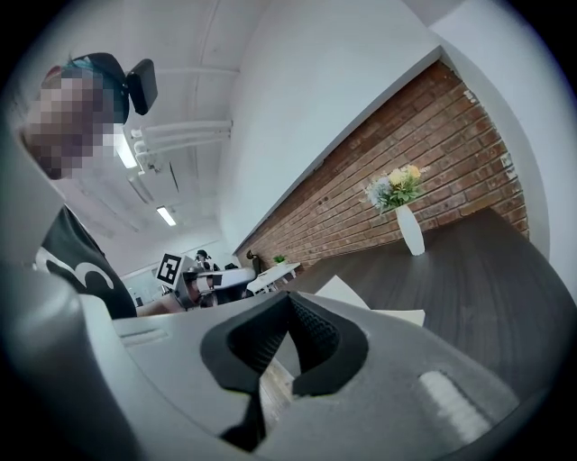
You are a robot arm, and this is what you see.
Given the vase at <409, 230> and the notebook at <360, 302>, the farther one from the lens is the vase.
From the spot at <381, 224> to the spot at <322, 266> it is 499 mm.
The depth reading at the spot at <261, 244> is 2246 mm.
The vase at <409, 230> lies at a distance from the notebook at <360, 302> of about 342 mm.
